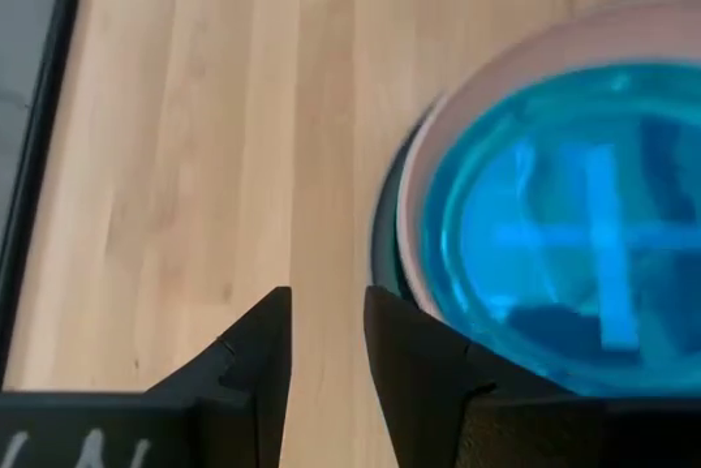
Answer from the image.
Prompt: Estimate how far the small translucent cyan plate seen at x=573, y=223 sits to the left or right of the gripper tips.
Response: About 12.7 centimetres right.

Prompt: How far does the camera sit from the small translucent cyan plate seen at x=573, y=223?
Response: It's roughly 20.3 centimetres from the lens.

